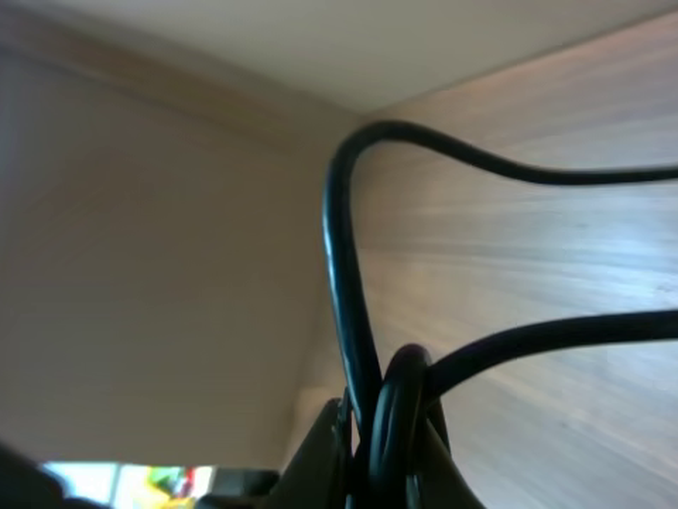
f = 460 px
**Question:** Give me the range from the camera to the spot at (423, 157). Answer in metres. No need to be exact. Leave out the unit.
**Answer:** 0.72

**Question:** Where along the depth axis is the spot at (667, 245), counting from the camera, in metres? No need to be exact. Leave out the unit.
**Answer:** 0.35

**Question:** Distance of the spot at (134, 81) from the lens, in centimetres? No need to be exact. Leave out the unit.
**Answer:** 83

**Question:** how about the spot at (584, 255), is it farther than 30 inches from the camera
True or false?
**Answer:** false

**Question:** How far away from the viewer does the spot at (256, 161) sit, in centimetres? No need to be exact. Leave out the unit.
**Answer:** 91

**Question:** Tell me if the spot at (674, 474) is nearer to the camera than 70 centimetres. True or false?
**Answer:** true

